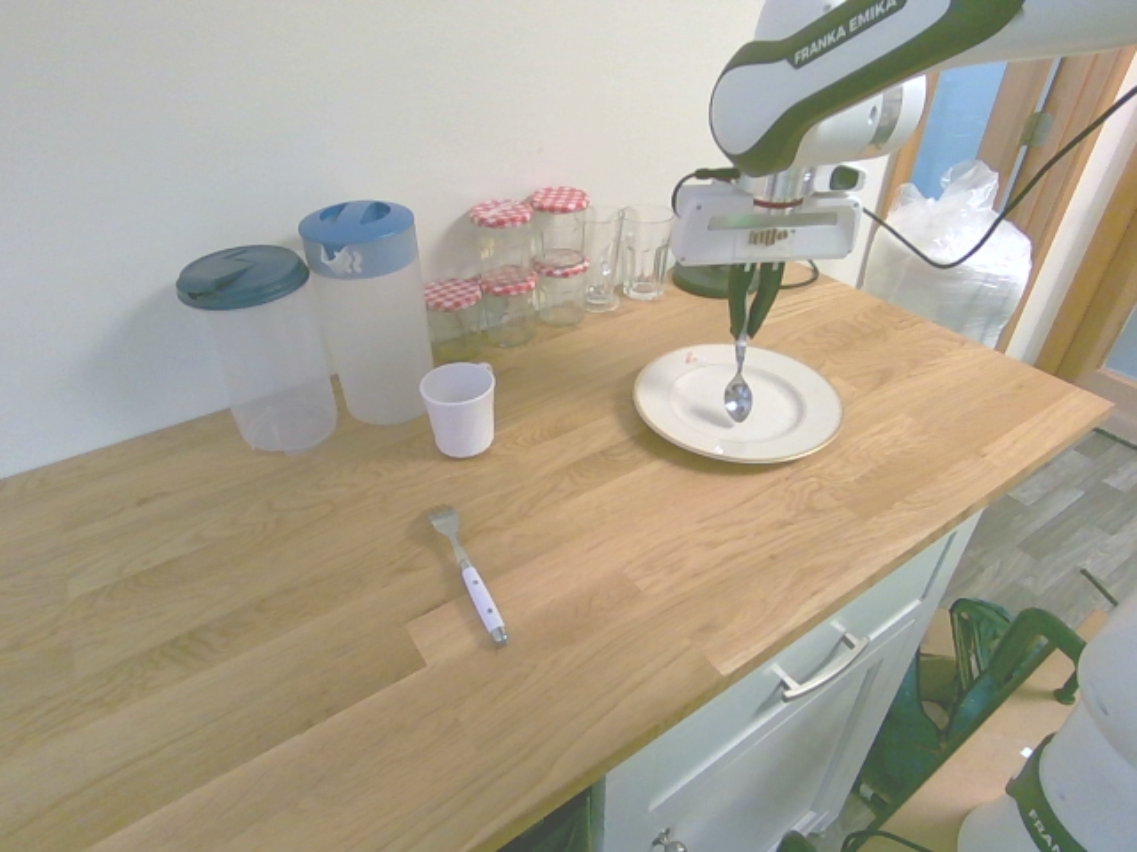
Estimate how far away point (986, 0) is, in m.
0.382
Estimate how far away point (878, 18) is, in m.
0.433
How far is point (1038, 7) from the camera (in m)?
0.378
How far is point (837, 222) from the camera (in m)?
0.728
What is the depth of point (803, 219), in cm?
72.3
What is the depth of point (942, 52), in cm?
41.2
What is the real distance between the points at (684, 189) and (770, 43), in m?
0.193
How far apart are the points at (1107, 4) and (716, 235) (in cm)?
37.8
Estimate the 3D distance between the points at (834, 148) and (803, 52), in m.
0.096
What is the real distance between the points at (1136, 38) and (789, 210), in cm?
33.0
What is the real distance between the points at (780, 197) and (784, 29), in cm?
14.4
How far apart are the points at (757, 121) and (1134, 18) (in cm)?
22.4
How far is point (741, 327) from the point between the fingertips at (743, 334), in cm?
2.1
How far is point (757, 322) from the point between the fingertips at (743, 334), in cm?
2.6
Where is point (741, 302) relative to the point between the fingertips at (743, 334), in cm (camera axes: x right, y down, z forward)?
-1.2, -3.0, -3.9
